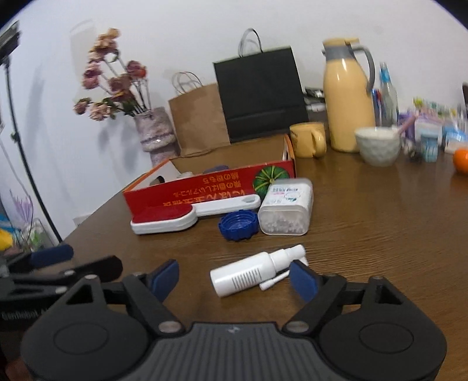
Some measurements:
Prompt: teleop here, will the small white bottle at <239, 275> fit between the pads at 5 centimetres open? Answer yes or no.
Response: yes

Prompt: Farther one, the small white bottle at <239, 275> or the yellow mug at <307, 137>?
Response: the yellow mug

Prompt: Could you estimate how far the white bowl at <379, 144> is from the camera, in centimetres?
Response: 35.1 centimetres

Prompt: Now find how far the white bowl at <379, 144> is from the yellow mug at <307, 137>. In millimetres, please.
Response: 192 millimetres

